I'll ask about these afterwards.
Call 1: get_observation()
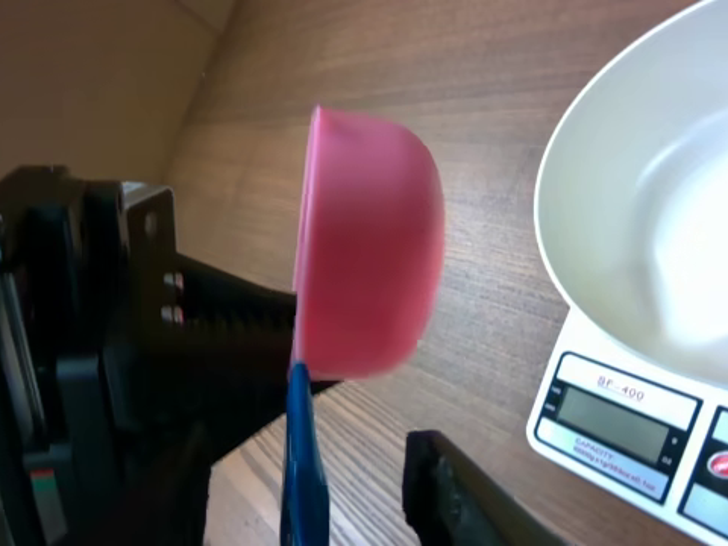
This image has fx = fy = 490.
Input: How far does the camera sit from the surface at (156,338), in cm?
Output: about 10.6 centimetres
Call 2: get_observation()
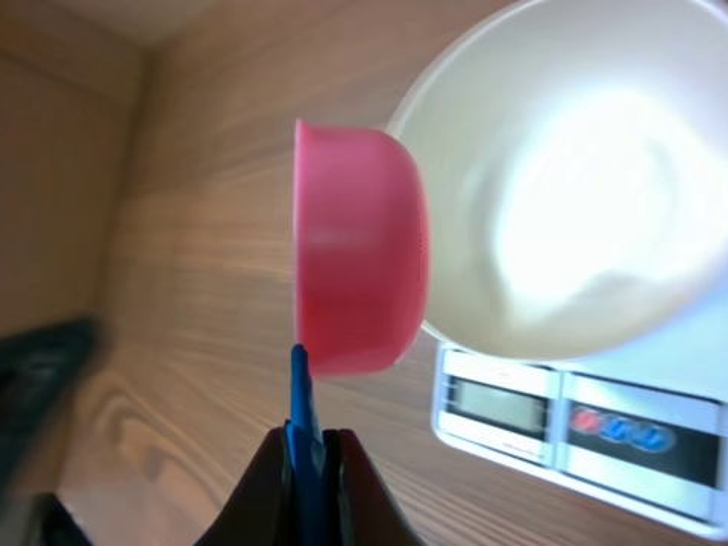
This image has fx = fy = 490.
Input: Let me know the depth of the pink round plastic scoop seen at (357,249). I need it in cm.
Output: about 10.9 centimetres
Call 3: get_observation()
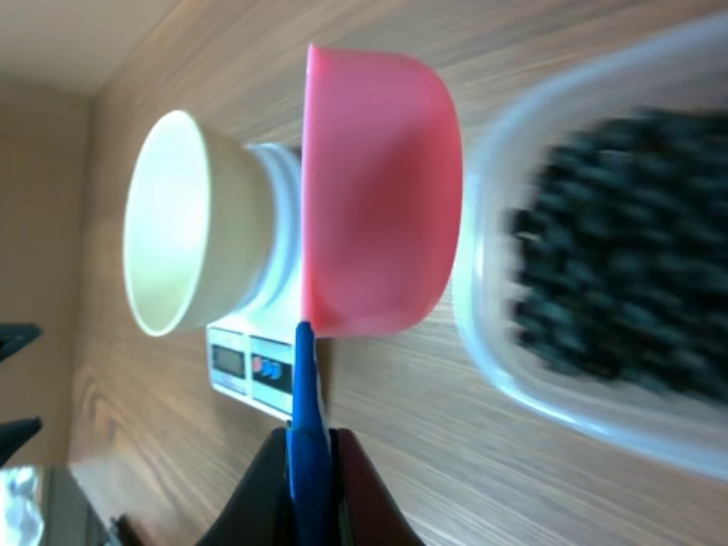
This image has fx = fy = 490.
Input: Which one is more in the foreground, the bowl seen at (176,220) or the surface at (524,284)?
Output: the surface at (524,284)
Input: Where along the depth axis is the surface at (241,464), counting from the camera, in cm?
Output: about 45.0 centimetres
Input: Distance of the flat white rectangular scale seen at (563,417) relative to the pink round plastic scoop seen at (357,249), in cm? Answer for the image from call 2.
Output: about 21.3 centimetres
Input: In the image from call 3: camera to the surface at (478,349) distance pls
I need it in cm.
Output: about 18.6 centimetres
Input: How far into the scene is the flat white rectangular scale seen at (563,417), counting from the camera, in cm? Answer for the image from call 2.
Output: about 27.4 centimetres
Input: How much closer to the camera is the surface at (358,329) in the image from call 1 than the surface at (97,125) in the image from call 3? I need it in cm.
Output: 83.4 centimetres
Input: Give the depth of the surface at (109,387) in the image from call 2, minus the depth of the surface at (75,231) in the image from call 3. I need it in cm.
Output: -28.7 centimetres
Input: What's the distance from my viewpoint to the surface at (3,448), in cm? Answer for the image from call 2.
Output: about 14.7 centimetres
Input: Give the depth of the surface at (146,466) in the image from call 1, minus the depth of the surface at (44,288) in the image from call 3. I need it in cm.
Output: -84.6 centimetres
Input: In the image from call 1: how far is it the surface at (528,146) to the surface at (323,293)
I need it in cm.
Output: about 31.4 centimetres
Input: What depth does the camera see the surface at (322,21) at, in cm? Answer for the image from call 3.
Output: about 39.4 centimetres
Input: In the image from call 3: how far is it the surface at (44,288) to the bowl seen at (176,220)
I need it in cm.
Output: about 72.8 centimetres
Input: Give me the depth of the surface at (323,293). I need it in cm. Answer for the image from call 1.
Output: about 11.1 centimetres
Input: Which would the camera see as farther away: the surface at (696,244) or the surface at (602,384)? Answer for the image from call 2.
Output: the surface at (602,384)
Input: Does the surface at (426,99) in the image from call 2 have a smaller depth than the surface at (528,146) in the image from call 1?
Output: yes
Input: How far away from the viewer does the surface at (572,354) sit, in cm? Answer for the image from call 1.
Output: about 29.3 centimetres
